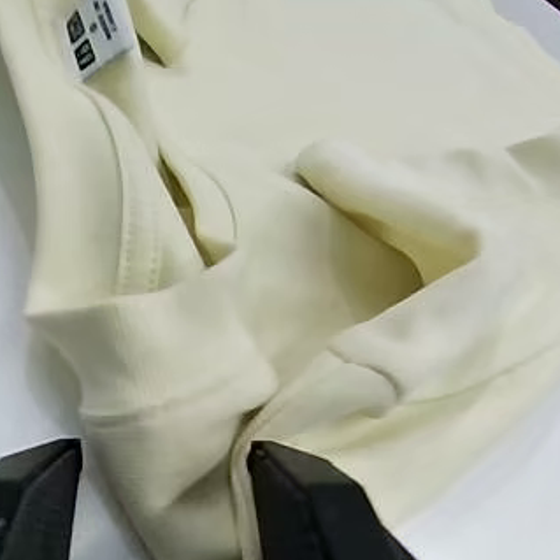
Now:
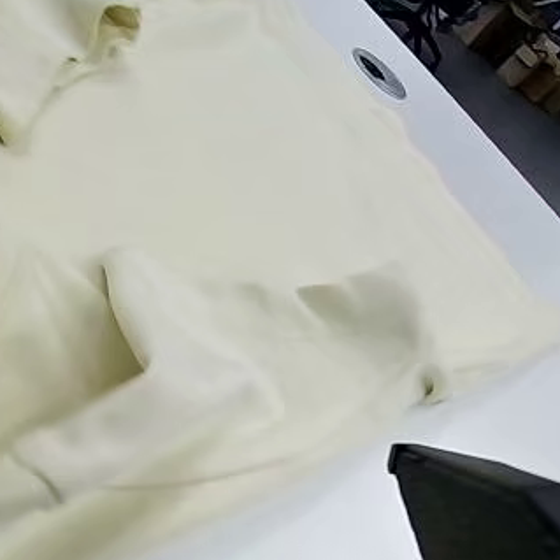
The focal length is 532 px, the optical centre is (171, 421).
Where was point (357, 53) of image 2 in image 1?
out of view
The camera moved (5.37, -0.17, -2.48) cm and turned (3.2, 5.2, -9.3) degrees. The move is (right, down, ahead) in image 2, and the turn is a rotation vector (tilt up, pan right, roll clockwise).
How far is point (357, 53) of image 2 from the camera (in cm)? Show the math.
Same point in image 1: out of view, so can't triangulate
Depth ≈ 43.0 cm
